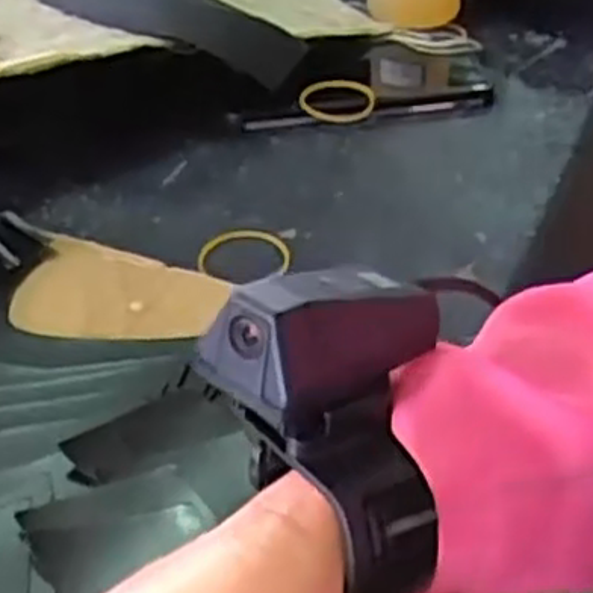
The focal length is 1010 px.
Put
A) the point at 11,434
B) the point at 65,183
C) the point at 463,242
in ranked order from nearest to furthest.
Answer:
the point at 11,434 < the point at 463,242 < the point at 65,183

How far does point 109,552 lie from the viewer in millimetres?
348

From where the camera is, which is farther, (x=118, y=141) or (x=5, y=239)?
(x=118, y=141)

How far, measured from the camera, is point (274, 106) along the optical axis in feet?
1.89

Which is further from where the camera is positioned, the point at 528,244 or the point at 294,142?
the point at 294,142

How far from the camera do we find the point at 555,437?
11.58 inches

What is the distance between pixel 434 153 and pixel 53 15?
0.730ft

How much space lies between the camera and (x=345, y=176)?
0.54m

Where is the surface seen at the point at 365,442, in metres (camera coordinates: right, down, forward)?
(0.019, 0.039, 0.276)

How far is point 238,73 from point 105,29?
0.07 metres

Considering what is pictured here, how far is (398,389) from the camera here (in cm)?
28.9

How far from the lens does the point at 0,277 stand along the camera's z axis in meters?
0.47

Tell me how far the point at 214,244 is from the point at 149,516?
0.17 meters

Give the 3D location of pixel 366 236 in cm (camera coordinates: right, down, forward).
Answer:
(3.5, -3.0, 49.5)

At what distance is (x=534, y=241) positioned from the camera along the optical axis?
49.3 centimetres

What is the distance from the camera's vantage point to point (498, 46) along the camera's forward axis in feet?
2.15

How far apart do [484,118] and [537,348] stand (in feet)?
1.01

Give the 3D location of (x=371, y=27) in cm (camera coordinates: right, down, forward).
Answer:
(5.0, -17.8, 65.4)

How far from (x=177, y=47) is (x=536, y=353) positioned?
31.7 centimetres

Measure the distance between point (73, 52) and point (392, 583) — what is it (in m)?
0.35

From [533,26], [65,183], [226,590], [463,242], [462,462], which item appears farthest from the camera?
[533,26]

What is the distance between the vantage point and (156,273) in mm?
469

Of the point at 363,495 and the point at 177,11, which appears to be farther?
the point at 177,11
